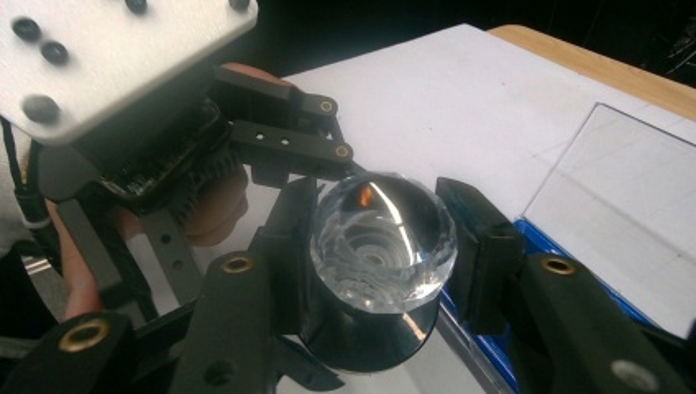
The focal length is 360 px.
farther from camera: pixel (637, 250) or pixel (46, 140)?
Answer:
pixel (637, 250)
Looking at this photo, would you say pixel (141, 363) is nearer to the camera than pixel (312, 348)?
Answer:
yes
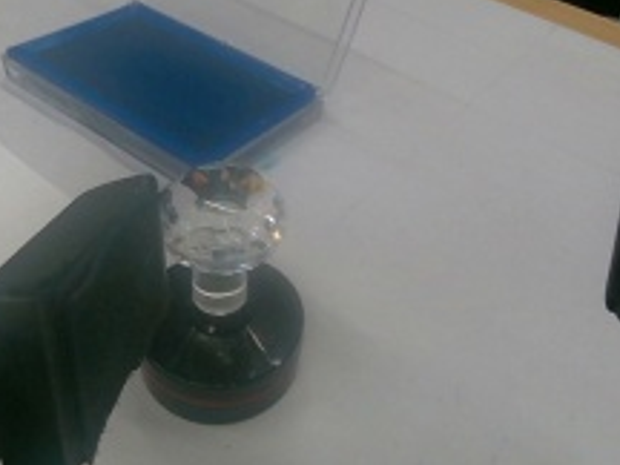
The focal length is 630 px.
farther from camera: pixel (431, 452) or pixel (93, 55)?
Answer:
pixel (93, 55)
Looking at this photo, would you say pixel (368, 173) is nearer to the camera than pixel (526, 1)?
Answer:
yes
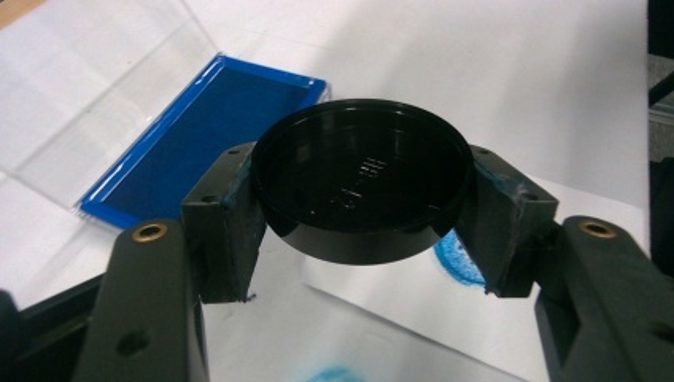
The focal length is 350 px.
farther from camera: pixel (363, 153) or pixel (237, 183)?
Answer:
pixel (363, 153)
Looking at this photo, would you say pixel (108, 58) is nearer to the camera than pixel (402, 134)?
Answer:
no
